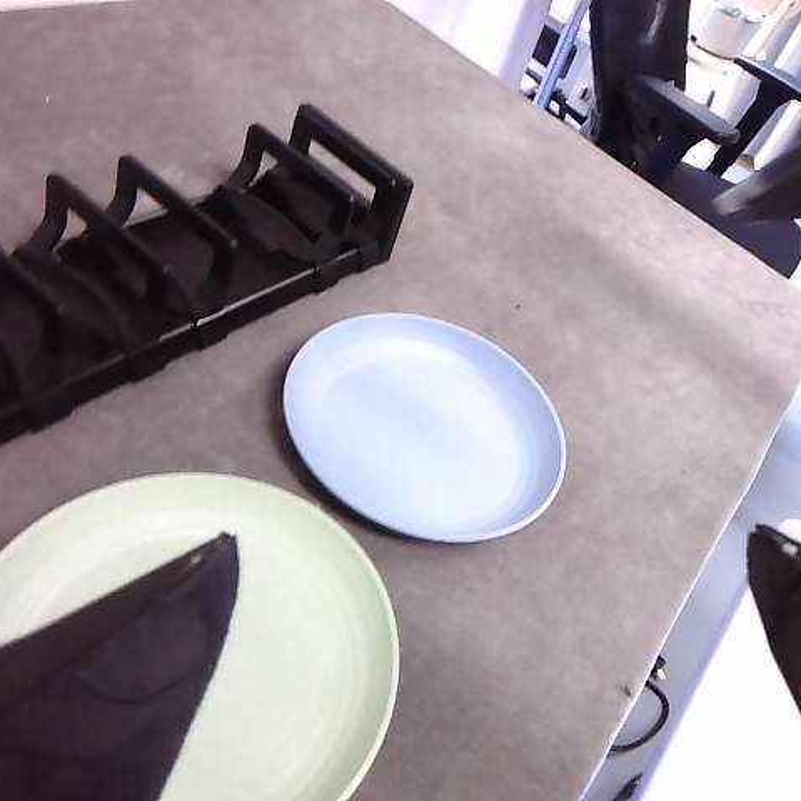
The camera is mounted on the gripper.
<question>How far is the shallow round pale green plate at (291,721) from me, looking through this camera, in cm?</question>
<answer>Around 36.6 cm.</answer>
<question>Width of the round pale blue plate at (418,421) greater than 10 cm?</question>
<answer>Yes.</answer>
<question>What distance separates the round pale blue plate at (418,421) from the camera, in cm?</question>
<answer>Around 53.8 cm.</answer>
